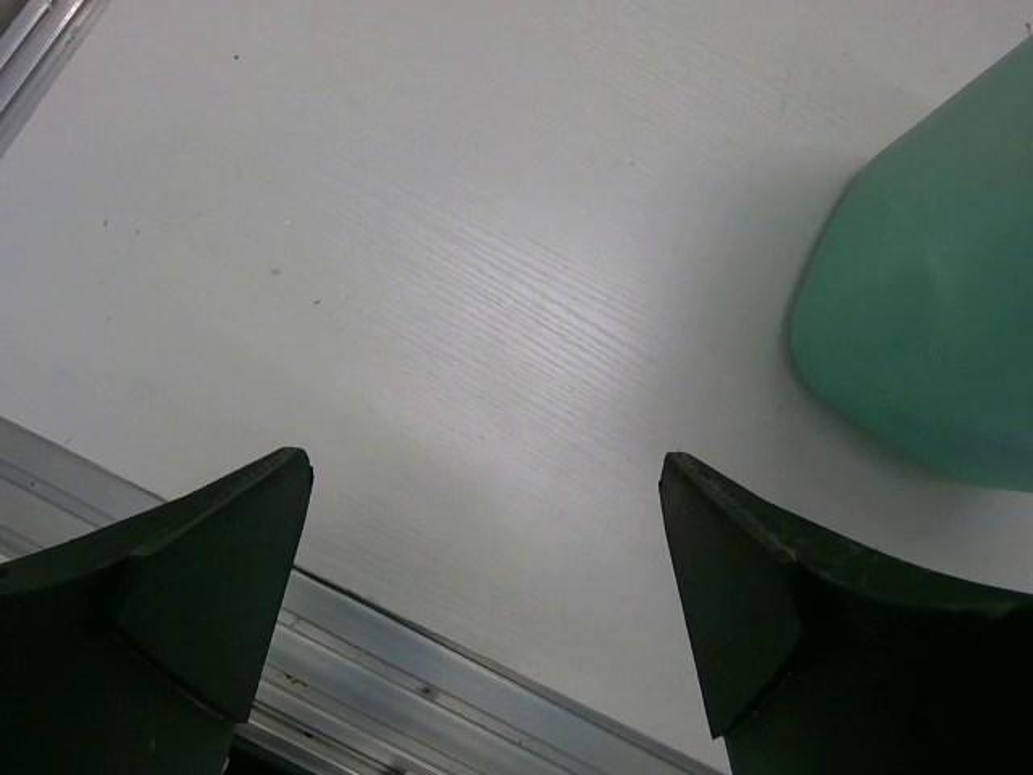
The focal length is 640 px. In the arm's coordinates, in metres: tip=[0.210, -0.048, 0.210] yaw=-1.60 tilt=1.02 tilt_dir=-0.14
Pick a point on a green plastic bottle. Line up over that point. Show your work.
Green plastic bottle: pixel (912, 315)
Where the gripper would land: (430, 470)
Offset right in the picture ≈ 0.213 m
Offset up in the picture ≈ 0.070 m
Picture right, in the arm's axes = (cos(yaw), sin(yaw)) = (cos(-1.60), sin(-1.60)) = (-0.029, -1.000)
Picture up, in the arm's axes = (-sin(yaw), cos(yaw)) = (1.000, -0.029)
Move = offset right · picture right + offset up · picture up = 0.213 · (-0.029, -1.000) + 0.070 · (1.000, -0.029) = (0.064, -0.215) m
Target = tip + move = (0.210, -0.048) + (0.064, -0.215) = (0.274, -0.263) m
Length of the move = √(0.064² + (-0.215)²) = 0.224 m
Lined up already (within 0.02 m)? 0.224 ≥ 0.02, so no
